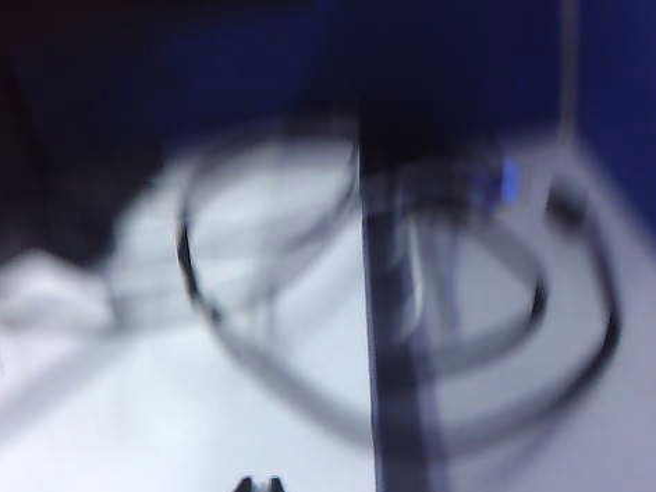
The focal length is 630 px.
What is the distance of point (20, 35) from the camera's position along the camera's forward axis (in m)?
0.452

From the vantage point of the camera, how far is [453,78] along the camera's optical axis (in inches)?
23.93

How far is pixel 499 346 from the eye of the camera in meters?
0.410

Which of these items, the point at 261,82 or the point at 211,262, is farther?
the point at 261,82

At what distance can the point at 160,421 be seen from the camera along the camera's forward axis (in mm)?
322

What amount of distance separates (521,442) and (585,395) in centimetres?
5.2

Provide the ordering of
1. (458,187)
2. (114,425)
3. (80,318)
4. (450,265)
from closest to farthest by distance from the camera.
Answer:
(114,425), (80,318), (450,265), (458,187)

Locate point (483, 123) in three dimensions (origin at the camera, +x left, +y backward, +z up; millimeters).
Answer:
(-154, -629, 121)

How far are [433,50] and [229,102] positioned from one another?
202mm

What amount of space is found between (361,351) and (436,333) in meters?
0.107

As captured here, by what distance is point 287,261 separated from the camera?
434 millimetres

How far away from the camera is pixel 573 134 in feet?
2.025

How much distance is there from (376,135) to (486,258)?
0.201 m

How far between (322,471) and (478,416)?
0.124 m

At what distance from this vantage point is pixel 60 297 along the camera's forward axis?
1.411 ft

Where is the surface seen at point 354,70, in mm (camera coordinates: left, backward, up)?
(-25, -603, 167)

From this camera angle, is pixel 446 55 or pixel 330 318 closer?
pixel 330 318

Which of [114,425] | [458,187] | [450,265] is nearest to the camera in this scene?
[114,425]

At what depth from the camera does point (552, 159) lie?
61.3 cm

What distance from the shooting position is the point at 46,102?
2.029 feet

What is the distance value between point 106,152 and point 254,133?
6.04 inches

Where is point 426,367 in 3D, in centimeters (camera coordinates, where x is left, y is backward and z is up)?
(-6.3, -40.4, -7.7)

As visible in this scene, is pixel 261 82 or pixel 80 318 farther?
pixel 261 82
